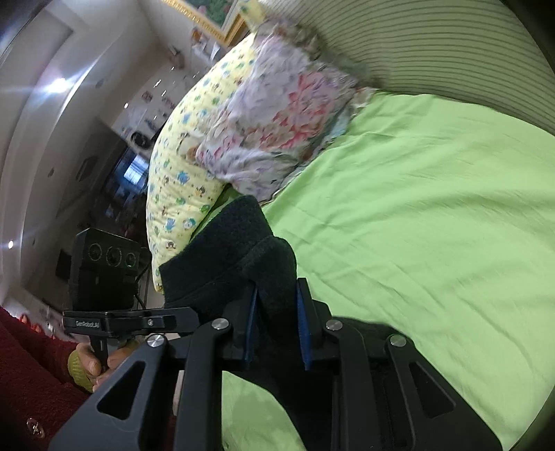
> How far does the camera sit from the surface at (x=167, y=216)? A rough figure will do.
0.56 meters
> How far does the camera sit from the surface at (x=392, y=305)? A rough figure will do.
0.22 meters
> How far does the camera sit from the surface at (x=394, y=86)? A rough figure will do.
0.34 meters
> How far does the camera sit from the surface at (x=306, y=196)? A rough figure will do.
0.42 meters
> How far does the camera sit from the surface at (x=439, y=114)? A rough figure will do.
0.24 meters
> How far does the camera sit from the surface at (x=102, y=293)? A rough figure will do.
0.15 meters
